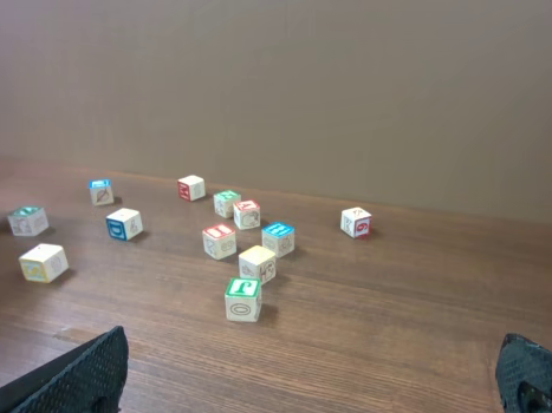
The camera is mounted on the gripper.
L/R offset from the gripper to the small wooden cube at pixel (45, 264) (cm) = left: 28.5
the red-faced cube at pixel (355, 217) lateral offset from jaws (cm) = right: 5.4
the red-faced cube at pixel (355, 217) ahead of fingertips along the approach axis (cm) = 39.5
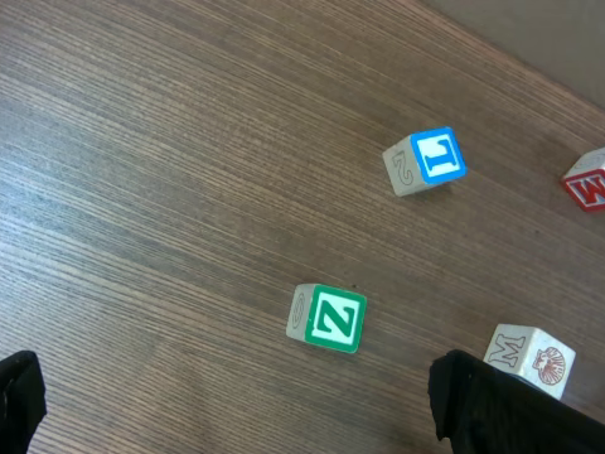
L/R offset from the gripper to the red-faced cube at pixel (603, 180) (cm) = right: 23.6
the small wooden cube at pixel (524, 353) lateral offset from jaws (cm) = right: 16.0
the small wooden cube at pixel (524, 353) ahead of fingertips along the approach axis (cm) = 10.5
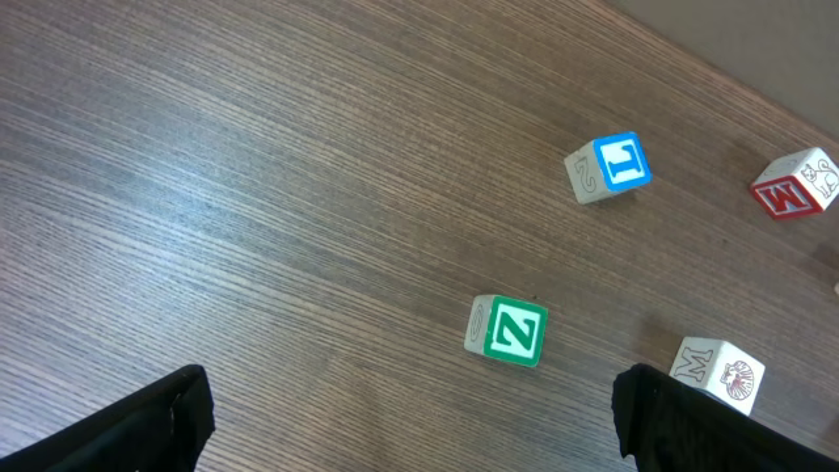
L/R offset from the gripper to the red-faced cube (cm) = right: 23.6
the red-faced cube ahead of fingertips along the approach axis (cm) = 18.1
